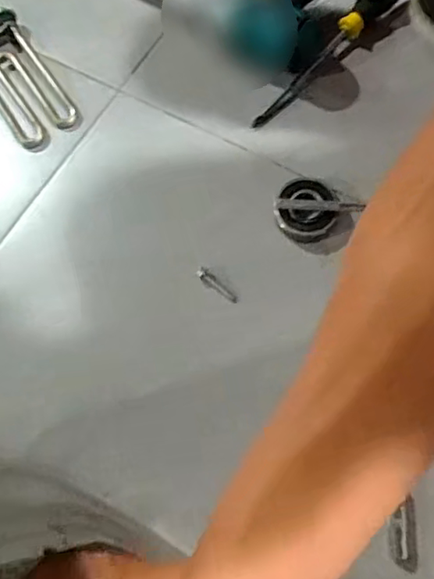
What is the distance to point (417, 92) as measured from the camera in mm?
561

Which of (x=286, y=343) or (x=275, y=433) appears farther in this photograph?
(x=286, y=343)

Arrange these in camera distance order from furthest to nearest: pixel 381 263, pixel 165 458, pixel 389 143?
pixel 389 143
pixel 165 458
pixel 381 263

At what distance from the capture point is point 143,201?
553 mm

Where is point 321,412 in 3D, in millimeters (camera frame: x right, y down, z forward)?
(37, 44, 214)

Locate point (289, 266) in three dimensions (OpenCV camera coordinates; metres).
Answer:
(0.064, -0.021, 0.523)

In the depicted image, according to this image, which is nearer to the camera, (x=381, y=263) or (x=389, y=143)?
(x=381, y=263)

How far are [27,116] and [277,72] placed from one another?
256mm

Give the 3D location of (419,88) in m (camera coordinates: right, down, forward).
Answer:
(0.202, -0.200, 0.562)

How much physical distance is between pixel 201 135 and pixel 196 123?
17 mm

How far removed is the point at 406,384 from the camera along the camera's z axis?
20.5 centimetres

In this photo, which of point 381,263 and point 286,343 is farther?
point 286,343

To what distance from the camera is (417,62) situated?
566mm

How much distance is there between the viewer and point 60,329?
0.527 m

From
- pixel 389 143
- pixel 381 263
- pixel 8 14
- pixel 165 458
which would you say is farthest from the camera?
pixel 8 14

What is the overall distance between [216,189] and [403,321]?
0.373m

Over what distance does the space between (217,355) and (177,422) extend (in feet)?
0.210

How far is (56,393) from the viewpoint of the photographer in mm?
511

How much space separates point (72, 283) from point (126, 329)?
64 mm

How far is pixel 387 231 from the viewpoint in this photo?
0.209 m

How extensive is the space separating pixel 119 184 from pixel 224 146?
107 millimetres

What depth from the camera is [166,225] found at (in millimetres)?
544

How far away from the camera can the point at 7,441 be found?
500 mm
